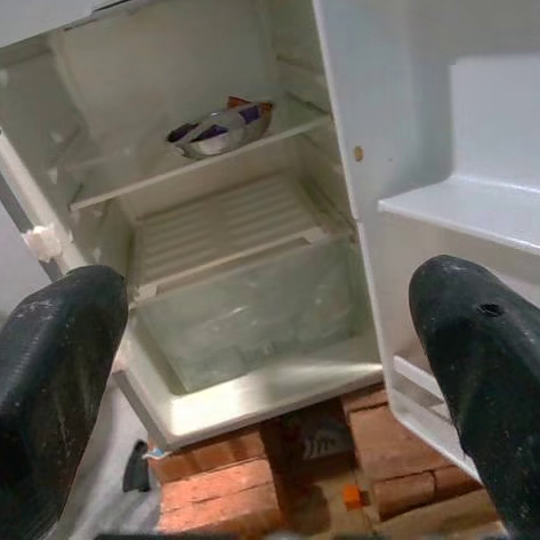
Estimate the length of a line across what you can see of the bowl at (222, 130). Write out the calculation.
True size ≈ 13.5 cm
Edges: (175, 146), (271, 115)
Size in pixels = √((271 − 175)² + (146 − 115)²) = 101 px
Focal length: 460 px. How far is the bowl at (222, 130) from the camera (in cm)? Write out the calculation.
Distance = focal length × true size ÷ size in pixels = 460 × 13.5 ÷ 101 = 61.5 cm
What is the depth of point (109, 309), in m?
0.09
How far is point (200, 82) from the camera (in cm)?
83.6
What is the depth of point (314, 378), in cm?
78.7
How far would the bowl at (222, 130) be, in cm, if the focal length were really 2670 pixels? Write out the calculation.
Distance = focal length × true size ÷ size in pixels = 2670 × 13.5 ÷ 101 = 356.9 cm
